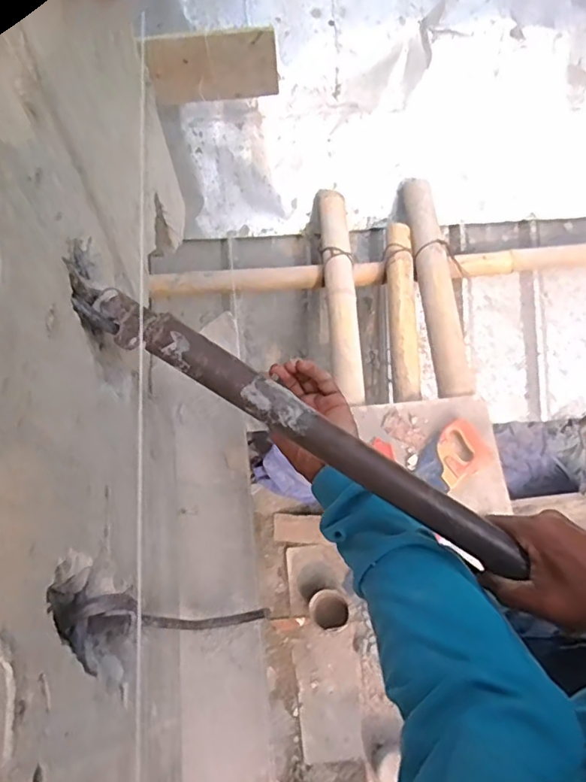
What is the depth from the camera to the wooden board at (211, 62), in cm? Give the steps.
Edge pixels: (148, 71), (277, 61)
Actual size parallel to the image plane ~ 19.4 cm
Size in the image = sqrt((277 - 148)**2 + (71 - 61)**2) = 129 px
Focal length ~ 570 px
Depth = focal length * actual size / size in the image = 570 * 19.4 / 129 = 85.7 cm
